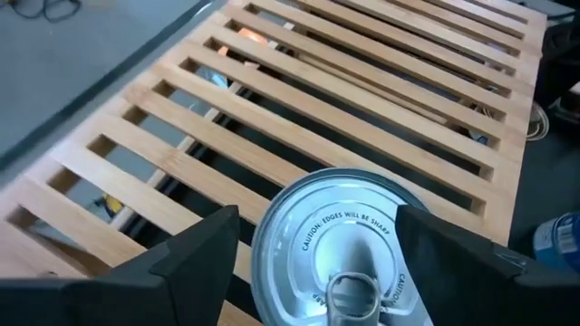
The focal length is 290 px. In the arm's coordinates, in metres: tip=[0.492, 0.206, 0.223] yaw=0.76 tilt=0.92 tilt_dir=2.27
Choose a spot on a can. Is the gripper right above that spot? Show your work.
Can: at (324, 235)
Going straight down, the gripper lands at: (313, 232)
Error right in the picture ≈ 0.005 m
Error up in the picture ≈ -0.001 m
Picture right, in the arm's axes = (cos(yaw), sin(yaw)) = (cos(0.76), sin(0.76)) = (0.725, 0.689)
Picture up, in the arm's axes = (-sin(yaw), cos(yaw)) = (-0.689, 0.725)
Move = error right × picture right + error up × picture up = 0.005 × (0.725, 0.689) + (-0.001) × (-0.689, 0.725) = (0.004, 0.003) m
Target = tip + move = (0.492, 0.206) + (0.004, 0.003) = (0.496, 0.209) m
Length of the move = √(0.004² + 0.003²) = 0.005 m
Lined up (within 0.02 m)? 0.005 < 0.02, so yes
